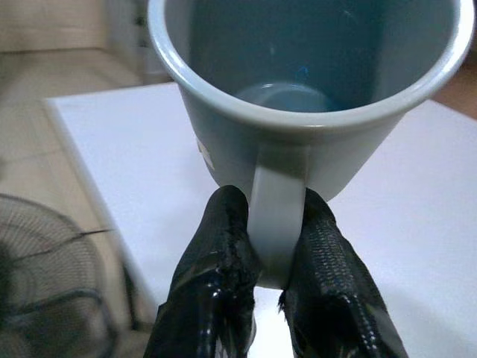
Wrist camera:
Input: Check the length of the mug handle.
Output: 34 millimetres.
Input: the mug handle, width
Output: 12 millimetres.
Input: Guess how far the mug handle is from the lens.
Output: 69 millimetres.
